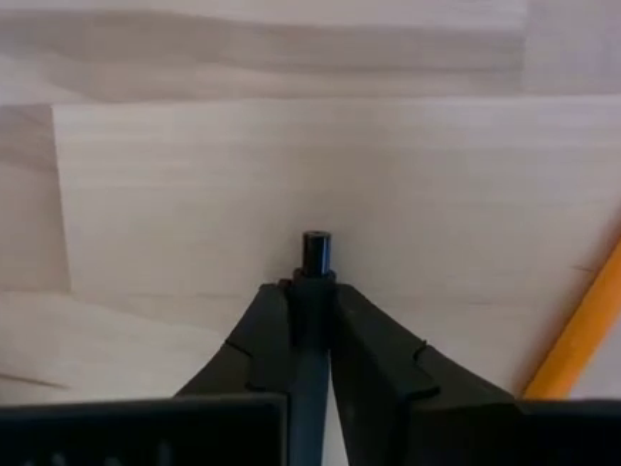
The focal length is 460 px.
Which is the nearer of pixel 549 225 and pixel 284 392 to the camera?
pixel 284 392

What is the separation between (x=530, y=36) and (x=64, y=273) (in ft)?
0.388

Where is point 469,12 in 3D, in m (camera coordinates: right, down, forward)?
(0.033, -0.046, 0.098)

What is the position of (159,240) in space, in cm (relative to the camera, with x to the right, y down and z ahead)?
(-3.6, 0.2, 10.7)

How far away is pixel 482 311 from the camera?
0.112 metres

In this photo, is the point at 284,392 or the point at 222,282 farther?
the point at 222,282

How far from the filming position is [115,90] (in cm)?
9.9

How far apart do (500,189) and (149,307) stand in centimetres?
8.7

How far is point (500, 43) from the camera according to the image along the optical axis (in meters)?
0.099

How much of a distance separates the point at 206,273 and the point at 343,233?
3.4cm

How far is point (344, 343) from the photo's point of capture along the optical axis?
84 millimetres

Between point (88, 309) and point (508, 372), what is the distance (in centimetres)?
10.4

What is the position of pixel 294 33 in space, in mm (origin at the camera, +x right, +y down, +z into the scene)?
(-4, -42, 98)

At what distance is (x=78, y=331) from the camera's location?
4.42 inches

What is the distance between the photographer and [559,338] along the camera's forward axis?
0.371ft

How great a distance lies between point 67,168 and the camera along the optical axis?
0.103 m

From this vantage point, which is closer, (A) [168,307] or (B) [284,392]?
(B) [284,392]

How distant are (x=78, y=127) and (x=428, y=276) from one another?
0.088 metres

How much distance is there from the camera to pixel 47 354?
0.372ft

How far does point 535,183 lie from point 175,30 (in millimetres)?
85

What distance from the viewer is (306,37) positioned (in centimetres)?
9.8
